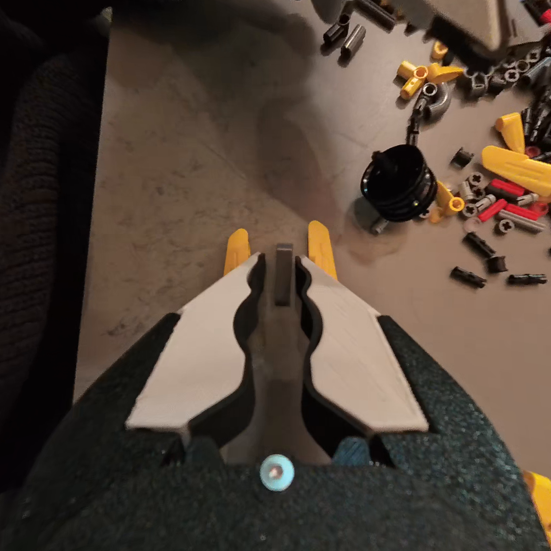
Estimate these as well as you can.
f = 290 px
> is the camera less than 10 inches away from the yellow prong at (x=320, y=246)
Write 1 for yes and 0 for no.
1
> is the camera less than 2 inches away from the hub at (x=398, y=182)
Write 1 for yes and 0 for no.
0
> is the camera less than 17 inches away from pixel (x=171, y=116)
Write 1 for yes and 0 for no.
1
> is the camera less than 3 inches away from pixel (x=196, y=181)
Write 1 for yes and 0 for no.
0
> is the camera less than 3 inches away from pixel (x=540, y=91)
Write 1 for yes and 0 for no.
0
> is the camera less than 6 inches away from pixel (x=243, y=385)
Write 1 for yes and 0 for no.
1
